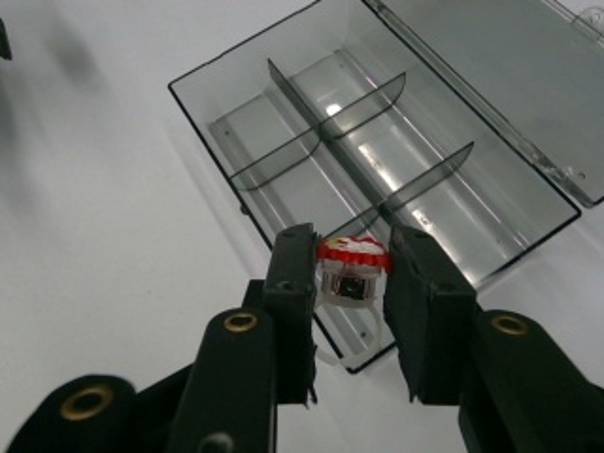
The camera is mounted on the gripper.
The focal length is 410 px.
**Question:** Pixel (429,19) and pixel (489,76): distance? Measure in inches. Reply in plain English.
**Answer:** 2.4 inches or so.

**Question:** Can you tell how far pixel (453,36) is from the camera? Measure in inches. Reply in plain English.
**Answer:** 10.7 inches or so.

**Question:** is pixel (597,323) behind pixel (489,76) depth-wise
**Answer:** no

**Question:** i need the depth for pixel (429,19)
Measure in inches. Reply in plain English.
**Answer:** Pixel (429,19) sits about 11.0 inches away.

**Question:** Compute the depth of pixel (23,238) in camera coordinates. Measure in inches. Reply in plain English.
**Answer:** 10.3 inches or so.

**Question:** Is pixel (248,129) in excess of 8 inches from the lens?
**Answer:** yes

**Question:** distance from camera to pixel (119,268)? Measure in inches. Reply in plain English.
**Answer:** Close to 9.6 inches.

